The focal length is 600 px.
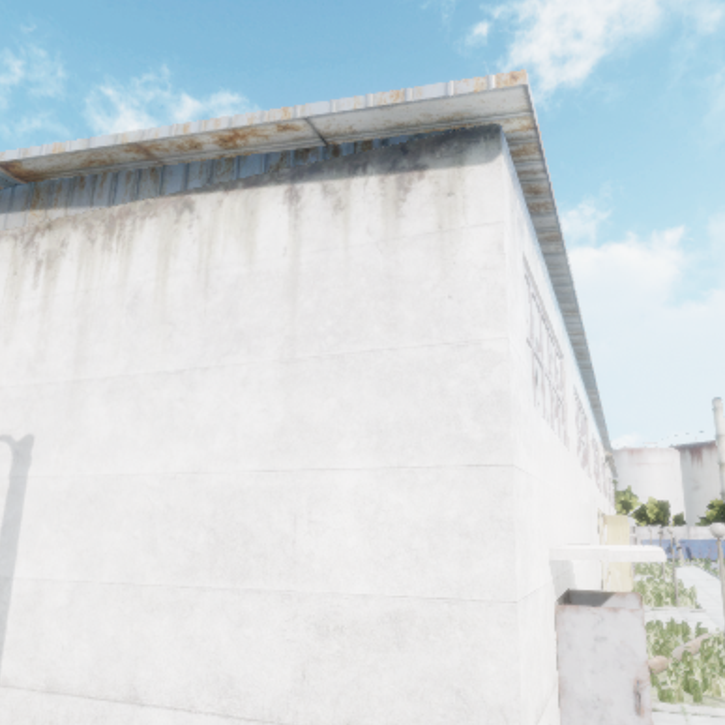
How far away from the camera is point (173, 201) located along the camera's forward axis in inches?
353

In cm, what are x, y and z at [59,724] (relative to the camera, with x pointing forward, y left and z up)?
(747, 367, -441)

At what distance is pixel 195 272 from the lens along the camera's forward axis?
845 cm

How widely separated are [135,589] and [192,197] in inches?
210

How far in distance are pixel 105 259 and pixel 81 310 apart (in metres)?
0.83

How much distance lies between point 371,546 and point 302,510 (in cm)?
95

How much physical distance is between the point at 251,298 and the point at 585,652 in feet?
21.5

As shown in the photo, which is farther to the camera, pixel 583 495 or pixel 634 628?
pixel 583 495

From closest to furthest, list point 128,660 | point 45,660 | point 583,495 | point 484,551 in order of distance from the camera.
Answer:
point 484,551, point 128,660, point 45,660, point 583,495

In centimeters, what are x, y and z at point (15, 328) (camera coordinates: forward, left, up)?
(965, 529, 51)

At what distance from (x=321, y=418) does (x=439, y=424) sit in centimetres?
145

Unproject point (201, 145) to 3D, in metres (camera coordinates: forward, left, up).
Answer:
(8.55, 2.19, 3.00)

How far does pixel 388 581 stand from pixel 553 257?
21.9 feet

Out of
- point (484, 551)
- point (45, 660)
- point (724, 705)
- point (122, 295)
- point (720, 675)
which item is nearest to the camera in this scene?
point (484, 551)

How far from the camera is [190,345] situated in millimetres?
8161

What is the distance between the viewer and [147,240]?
354 inches

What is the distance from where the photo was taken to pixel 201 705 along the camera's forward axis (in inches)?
266

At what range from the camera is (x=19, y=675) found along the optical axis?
7.91m

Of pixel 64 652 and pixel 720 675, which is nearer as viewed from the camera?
pixel 64 652

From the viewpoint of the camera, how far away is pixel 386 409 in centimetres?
676

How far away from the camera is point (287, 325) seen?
7.61 m

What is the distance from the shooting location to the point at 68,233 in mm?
9726
